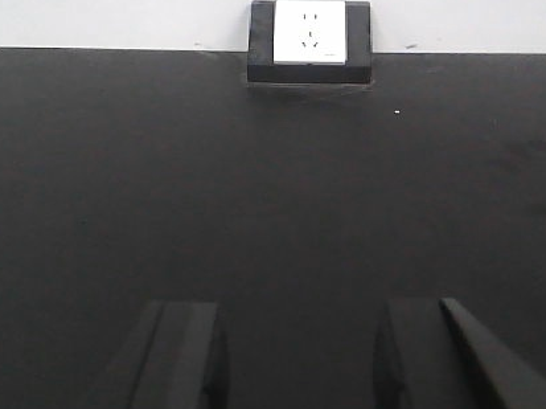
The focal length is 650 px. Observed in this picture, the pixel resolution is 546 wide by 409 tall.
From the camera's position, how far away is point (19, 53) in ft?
2.719

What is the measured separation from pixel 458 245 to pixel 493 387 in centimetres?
45.8

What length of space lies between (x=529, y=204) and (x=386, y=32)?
0.329 metres

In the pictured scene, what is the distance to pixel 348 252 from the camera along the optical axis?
525 mm

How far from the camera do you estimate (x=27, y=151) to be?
0.652 metres

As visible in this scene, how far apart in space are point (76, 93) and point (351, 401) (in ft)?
1.624

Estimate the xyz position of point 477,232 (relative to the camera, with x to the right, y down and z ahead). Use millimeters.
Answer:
(170, 23, 540)

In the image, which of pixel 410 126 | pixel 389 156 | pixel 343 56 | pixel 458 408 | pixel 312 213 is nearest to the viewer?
pixel 458 408

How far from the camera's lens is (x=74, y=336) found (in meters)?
0.465

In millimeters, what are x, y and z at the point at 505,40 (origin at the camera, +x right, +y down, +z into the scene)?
(290, -205, 799)

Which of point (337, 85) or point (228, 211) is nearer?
point (228, 211)

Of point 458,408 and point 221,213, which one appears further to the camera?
point 221,213

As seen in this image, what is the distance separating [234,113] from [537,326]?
38.2 centimetres

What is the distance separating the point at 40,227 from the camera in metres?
0.560

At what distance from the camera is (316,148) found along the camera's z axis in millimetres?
645

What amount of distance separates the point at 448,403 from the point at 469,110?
650 mm

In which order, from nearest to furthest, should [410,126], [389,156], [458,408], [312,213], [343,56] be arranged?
[458,408]
[312,213]
[389,156]
[410,126]
[343,56]

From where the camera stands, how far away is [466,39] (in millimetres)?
801

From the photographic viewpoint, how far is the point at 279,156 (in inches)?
25.05

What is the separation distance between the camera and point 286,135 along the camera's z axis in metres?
0.666

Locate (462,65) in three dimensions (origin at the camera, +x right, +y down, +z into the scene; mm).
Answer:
(230, -170, 783)

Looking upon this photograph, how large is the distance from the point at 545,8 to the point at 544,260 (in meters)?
0.400

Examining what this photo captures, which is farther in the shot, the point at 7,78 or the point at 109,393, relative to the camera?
the point at 7,78
